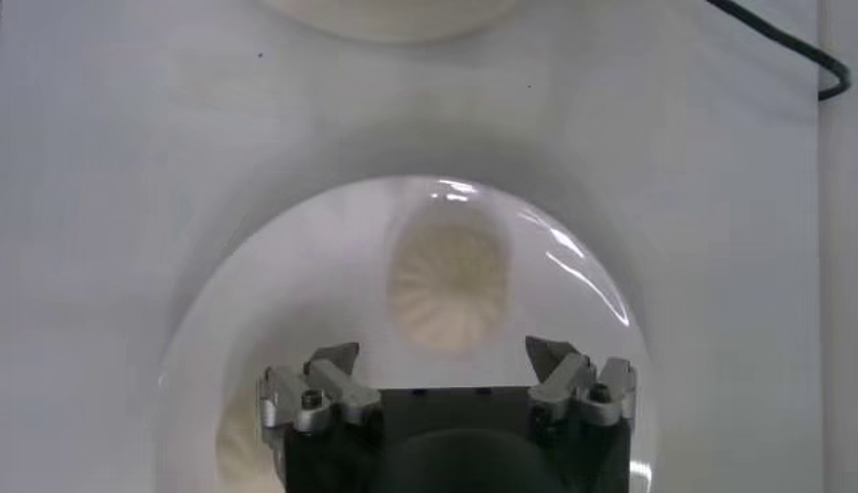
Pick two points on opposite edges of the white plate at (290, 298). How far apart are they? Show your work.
Real size ≈ 29.9 cm
Edges: (175, 335), (641, 333)
Size in the image = sqrt((641 - 175)^2 + (335 - 333)^2) = 466 px
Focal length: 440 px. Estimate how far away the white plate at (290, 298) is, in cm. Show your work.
Distance from the camera = focal length * real size / size in the image = 440 * 29.9 / 466 = 28.2 cm
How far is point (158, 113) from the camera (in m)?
0.290
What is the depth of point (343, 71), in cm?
30.9
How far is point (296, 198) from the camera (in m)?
0.299
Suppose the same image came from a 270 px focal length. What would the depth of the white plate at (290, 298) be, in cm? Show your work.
Distance from the camera = focal length * real size / size in the image = 270 * 29.9 / 466 = 17.3 cm
